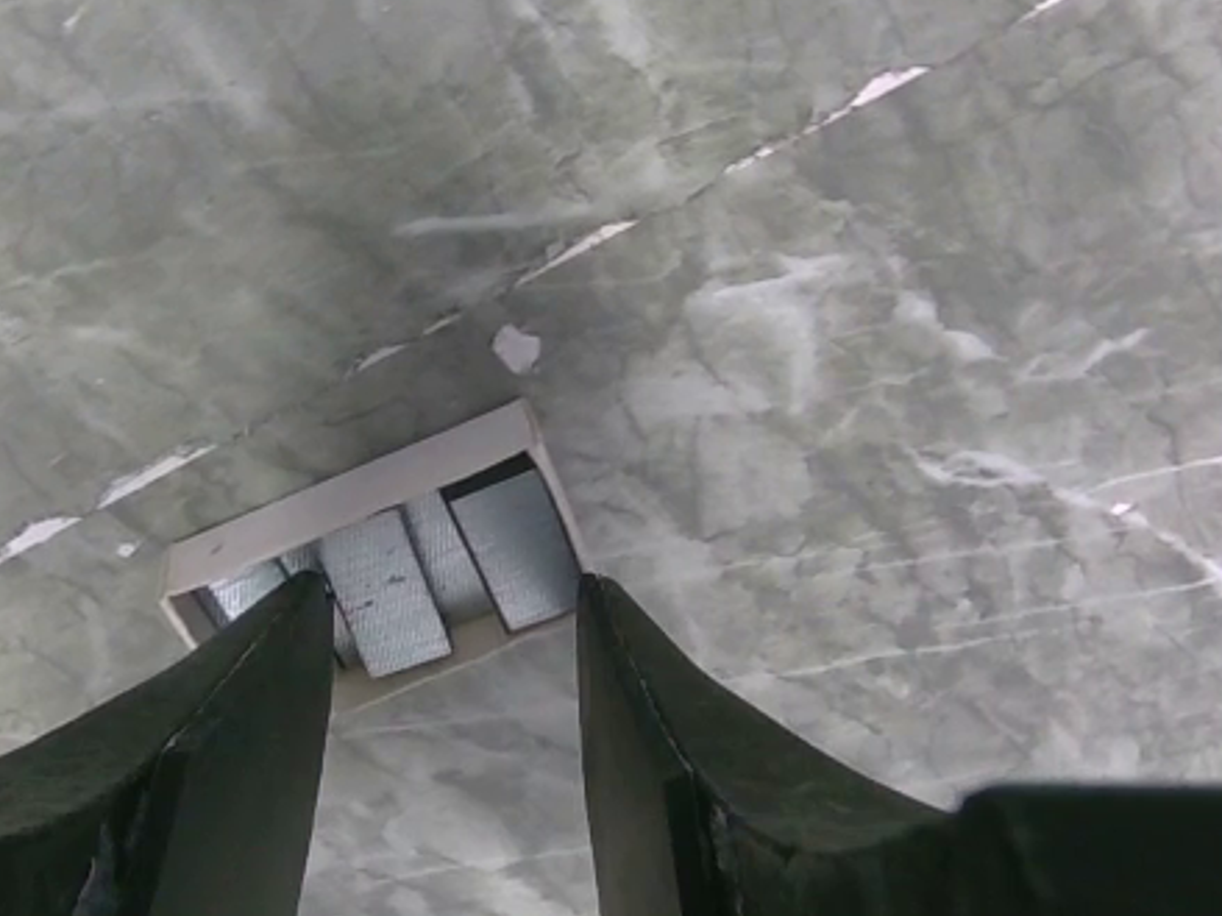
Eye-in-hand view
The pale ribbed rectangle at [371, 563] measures 12 millimetres across.
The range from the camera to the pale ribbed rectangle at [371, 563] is 147 millimetres.
